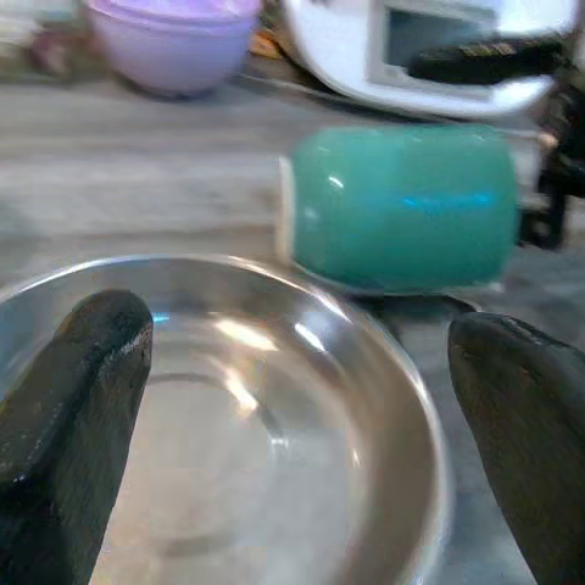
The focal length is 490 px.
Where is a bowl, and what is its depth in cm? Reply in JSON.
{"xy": [176, 60], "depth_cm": 38.1}
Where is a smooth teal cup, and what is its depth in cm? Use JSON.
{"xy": [401, 210], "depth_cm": 20.4}
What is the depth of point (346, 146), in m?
0.22
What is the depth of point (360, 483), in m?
0.17
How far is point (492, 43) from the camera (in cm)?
24.7
